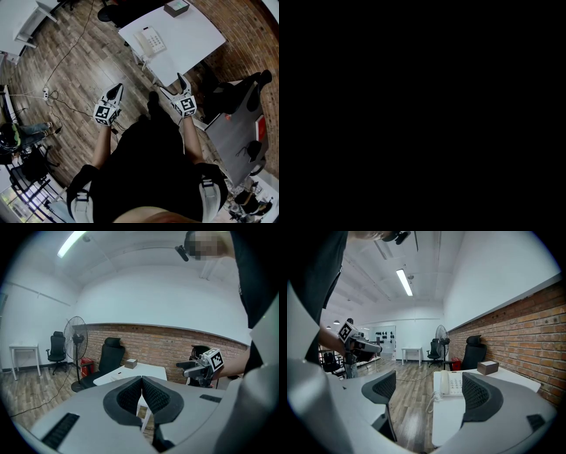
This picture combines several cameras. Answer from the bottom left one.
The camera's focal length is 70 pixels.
Please report the distance between the lens and the spot at (x=136, y=352). Measure in meters. Tell me briefly.

Roughly 1.181m.

Estimate the distance from the camera to the black office chair at pixel (x=108, y=357). Measure in meters. Tell me briefly.

Roughly 1.133m from the viewpoint.

Estimate, in the real 3D scene, the distance from the spot at (x=116, y=367) to the black office chair at pixel (x=108, y=357). Measure in meters. Tell me briefly.

The distance is about 0.250m.

i need the depth for the spot at (x=116, y=367)
Measure in meters. Tell me briefly.

It's 1.066m away.

